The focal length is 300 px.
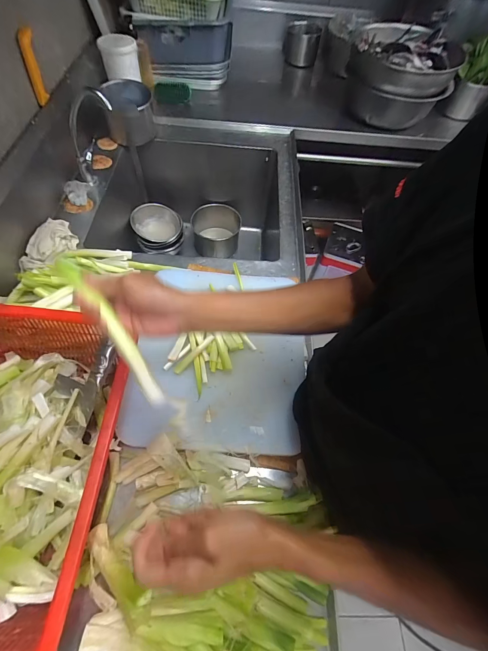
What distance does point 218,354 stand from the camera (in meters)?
0.604

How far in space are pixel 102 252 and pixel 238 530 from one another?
67.7cm

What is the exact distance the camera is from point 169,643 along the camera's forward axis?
36.3 centimetres

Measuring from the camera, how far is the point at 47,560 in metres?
0.446

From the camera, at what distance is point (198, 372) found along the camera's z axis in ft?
1.924

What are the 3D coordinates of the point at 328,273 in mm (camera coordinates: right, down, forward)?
(424, -261, 1520)

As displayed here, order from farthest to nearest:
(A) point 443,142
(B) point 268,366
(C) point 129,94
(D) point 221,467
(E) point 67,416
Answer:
(A) point 443,142 → (C) point 129,94 → (B) point 268,366 → (D) point 221,467 → (E) point 67,416

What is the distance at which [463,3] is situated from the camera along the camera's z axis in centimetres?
109.9

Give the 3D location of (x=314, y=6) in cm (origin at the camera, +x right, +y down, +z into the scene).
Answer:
(32.3, -145.6, 139.1)

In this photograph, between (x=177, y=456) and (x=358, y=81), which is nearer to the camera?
(x=177, y=456)

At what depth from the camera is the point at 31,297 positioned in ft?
2.059

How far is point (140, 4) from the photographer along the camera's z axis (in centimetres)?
96.5

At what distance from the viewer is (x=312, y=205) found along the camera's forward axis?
5.303 ft

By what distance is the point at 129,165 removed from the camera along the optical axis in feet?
3.493

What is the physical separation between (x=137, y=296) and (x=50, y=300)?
32.0 cm

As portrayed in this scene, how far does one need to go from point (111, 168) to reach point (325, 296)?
2.818ft

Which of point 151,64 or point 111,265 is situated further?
point 151,64

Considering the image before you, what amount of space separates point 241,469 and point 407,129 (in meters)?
1.310

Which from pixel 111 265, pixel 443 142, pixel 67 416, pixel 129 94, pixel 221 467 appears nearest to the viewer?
pixel 67 416

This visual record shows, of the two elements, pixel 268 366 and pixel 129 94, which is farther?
pixel 129 94

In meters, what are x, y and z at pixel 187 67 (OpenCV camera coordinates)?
(-0.203, -0.921, 1.086)

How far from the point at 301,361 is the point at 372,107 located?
38.47 inches

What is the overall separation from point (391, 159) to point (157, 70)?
0.956 m
